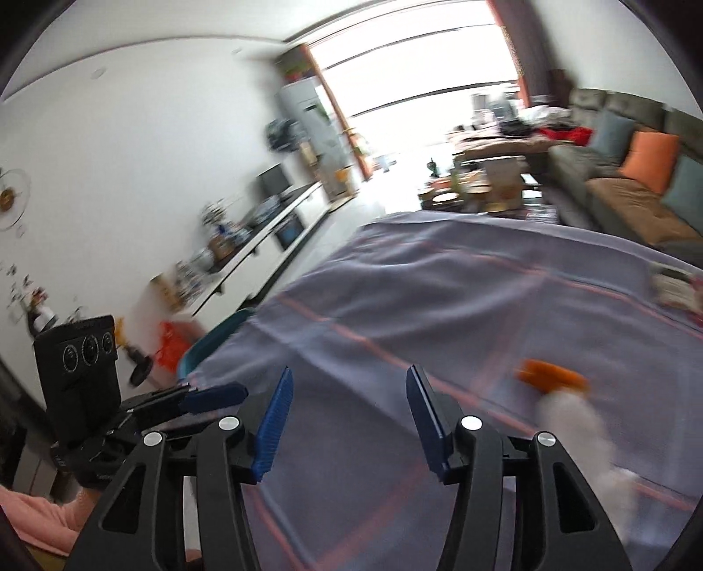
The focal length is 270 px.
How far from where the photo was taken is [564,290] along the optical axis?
0.180 meters

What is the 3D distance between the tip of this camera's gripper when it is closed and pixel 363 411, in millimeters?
69

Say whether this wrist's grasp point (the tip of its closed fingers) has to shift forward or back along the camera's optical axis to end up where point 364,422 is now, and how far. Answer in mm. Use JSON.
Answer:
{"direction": "forward", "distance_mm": 48}

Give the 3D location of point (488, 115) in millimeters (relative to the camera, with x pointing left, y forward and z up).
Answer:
(-1728, 2381, 2300)

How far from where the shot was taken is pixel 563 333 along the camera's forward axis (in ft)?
0.515

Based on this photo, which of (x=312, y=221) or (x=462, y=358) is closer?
(x=462, y=358)

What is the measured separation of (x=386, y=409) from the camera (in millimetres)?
178

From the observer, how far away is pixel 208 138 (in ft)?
6.019

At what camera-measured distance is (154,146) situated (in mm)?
1400

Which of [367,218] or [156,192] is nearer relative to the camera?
[156,192]

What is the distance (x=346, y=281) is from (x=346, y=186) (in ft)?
9.888

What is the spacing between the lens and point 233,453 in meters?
0.066

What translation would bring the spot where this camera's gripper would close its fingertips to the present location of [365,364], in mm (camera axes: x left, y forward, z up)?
(-13, 84, -13)

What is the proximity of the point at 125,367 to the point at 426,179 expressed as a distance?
2140 mm

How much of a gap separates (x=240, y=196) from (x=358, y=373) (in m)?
2.419

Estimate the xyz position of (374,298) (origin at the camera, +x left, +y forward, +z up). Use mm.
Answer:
(-27, 270, 4)

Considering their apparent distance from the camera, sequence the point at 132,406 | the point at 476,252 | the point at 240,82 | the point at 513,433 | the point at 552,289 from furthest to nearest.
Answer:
1. the point at 240,82
2. the point at 476,252
3. the point at 552,289
4. the point at 132,406
5. the point at 513,433

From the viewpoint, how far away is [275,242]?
2.091 meters

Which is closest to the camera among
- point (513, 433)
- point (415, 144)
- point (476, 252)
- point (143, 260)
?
point (513, 433)

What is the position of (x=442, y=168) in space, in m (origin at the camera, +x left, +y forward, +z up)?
(-0.555, 1.377, 0.784)

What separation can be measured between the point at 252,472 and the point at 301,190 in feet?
9.314

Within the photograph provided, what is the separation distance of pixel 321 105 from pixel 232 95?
105.4 cm

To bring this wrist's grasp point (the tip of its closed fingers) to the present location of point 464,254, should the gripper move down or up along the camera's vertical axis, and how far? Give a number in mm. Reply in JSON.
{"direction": "up", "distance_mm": 87}

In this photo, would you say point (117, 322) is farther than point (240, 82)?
No

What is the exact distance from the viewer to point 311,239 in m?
2.501

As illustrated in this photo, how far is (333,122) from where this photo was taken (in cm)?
267.8

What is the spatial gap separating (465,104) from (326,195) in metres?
2.785
